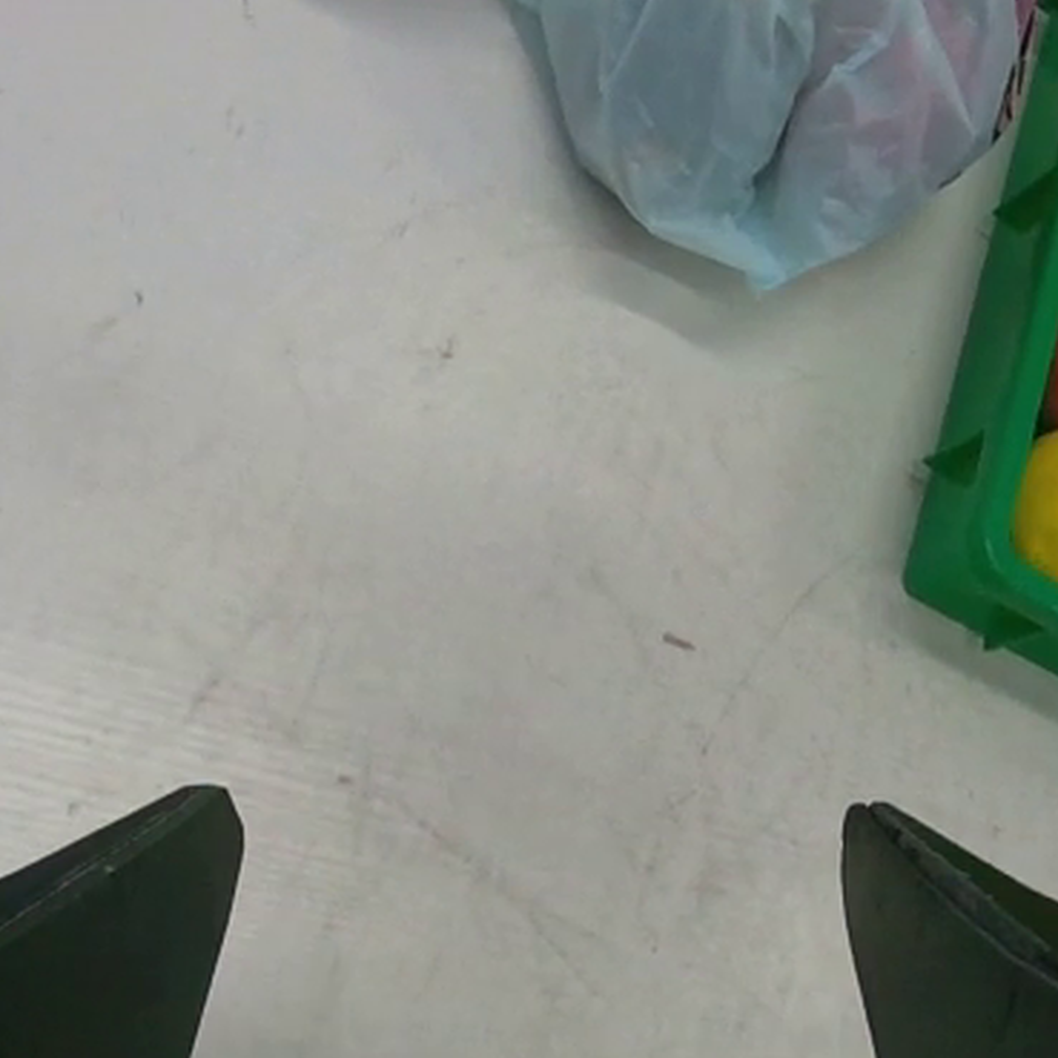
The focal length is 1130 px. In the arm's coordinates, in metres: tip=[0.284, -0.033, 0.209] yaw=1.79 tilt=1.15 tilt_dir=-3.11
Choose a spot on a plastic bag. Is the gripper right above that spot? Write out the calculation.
Plastic bag: pixel (772, 127)
Where the gripper would land: (302, 890)
Error right in the picture ≈ 0.120 m
Error up in the picture ≈ 0.240 m
Picture right, in the arm's axes = (cos(yaw), sin(yaw)) = (cos(1.79), sin(1.79)) = (-0.217, 0.976)
Picture up, in the arm's axes = (-sin(yaw), cos(yaw)) = (-0.976, -0.217)
Move = error right · picture right + error up · picture up = 0.120 · (-0.217, 0.976) + 0.240 · (-0.976, -0.217) = (-0.260, 0.065) m
New position = tip + move = (0.284, -0.033) + (-0.260, 0.065) = (0.024, 0.032) m
Length of the move = √((-0.260)² + 0.065²) = 0.268 m
Lined up (within 0.02 m)? 0.268 ≥ 0.02, so no
